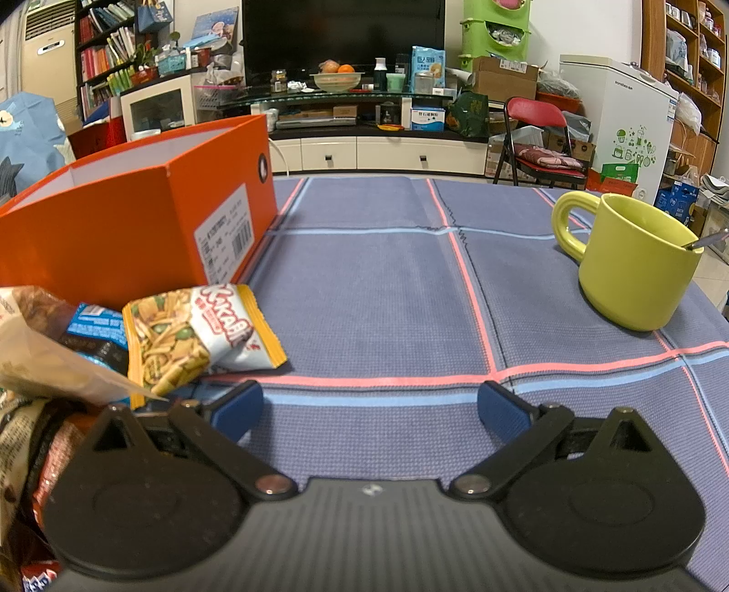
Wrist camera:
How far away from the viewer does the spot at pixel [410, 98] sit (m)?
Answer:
1.301 metres from the camera.
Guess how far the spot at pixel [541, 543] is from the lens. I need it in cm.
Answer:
4.1 centimetres from the camera.
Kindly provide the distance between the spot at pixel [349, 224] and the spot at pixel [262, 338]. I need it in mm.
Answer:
174 millimetres
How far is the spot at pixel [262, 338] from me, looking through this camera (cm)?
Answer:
The depth is 17.3 centimetres.
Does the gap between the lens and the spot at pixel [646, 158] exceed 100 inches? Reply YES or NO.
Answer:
NO
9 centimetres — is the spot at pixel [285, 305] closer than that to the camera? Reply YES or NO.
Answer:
NO
